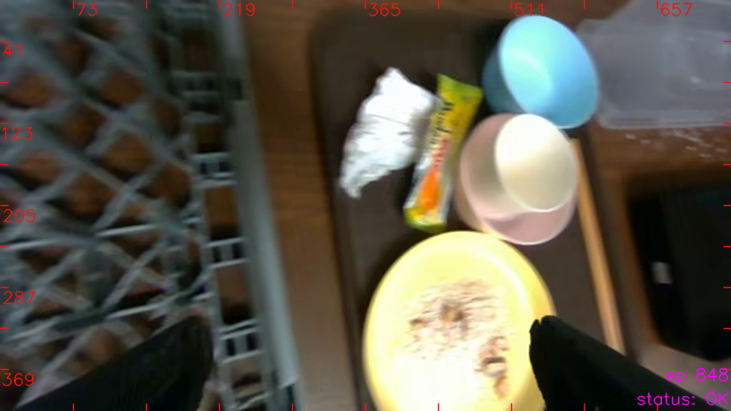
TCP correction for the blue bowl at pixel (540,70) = right: 18.9 cm; up: 2.8 cm
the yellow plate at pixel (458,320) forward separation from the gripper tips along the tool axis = 18.2 cm
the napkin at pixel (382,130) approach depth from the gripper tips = 24.9 cm
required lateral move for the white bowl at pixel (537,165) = right
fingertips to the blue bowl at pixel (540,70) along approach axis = 35.9 cm
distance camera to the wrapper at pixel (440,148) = 33.0 cm
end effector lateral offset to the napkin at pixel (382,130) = right: 1.3 cm
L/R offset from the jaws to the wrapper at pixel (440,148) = right: 6.4 cm
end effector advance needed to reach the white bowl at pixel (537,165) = 21.4 cm
